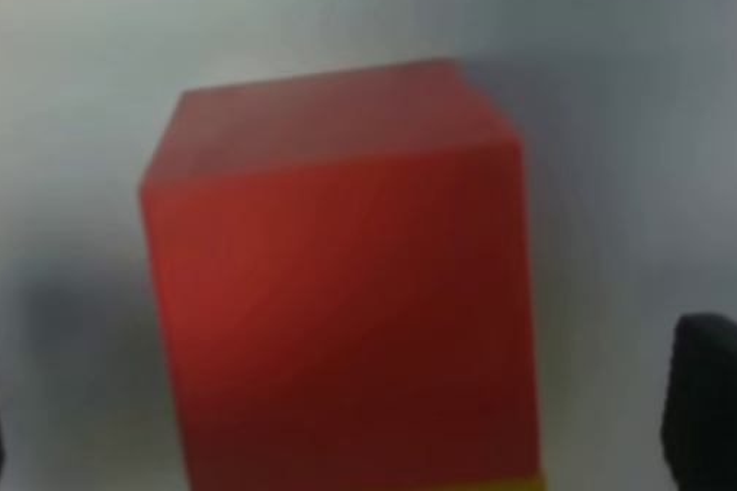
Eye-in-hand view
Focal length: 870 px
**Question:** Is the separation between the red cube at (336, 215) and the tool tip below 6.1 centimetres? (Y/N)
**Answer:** Y

